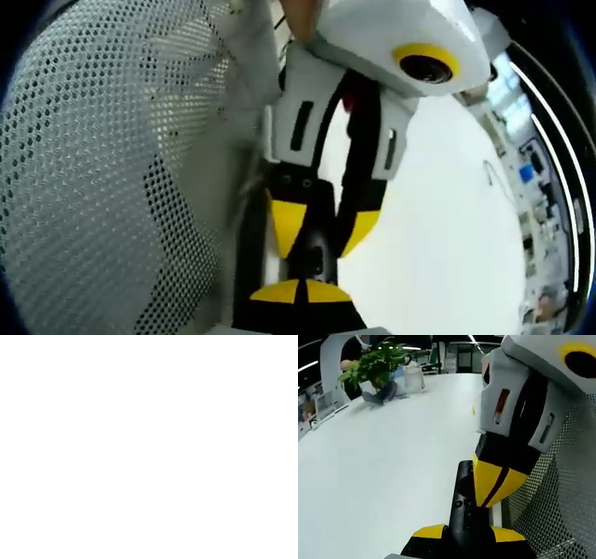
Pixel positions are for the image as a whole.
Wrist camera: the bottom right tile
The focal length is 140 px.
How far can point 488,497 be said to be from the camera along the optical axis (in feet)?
0.355

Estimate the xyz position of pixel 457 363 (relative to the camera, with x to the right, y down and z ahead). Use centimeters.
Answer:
(30.0, -365.2, 524.5)

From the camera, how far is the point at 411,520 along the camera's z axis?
13.2 cm

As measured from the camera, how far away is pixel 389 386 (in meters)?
0.564

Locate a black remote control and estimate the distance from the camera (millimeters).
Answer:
(465,511), 110 millimeters

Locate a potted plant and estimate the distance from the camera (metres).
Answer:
[375,364], 0.474 metres

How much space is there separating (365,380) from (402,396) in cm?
21.2

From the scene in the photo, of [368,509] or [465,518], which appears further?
[368,509]

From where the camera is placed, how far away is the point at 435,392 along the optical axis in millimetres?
587

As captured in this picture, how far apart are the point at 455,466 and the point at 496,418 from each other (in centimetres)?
11.5

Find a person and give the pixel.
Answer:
[362, 345]

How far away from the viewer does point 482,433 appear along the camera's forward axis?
9.8cm

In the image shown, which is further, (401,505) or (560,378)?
(401,505)

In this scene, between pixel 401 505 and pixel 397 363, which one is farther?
pixel 397 363

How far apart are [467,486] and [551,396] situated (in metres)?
0.111

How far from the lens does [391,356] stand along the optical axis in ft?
1.631

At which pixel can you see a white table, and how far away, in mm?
(372, 471), 202 mm

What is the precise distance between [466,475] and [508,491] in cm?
5.0

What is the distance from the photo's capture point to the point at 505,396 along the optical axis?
0.088 m

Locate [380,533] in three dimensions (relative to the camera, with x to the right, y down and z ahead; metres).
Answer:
(-0.079, 0.091, 0.119)

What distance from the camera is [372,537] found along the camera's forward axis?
11.3 centimetres
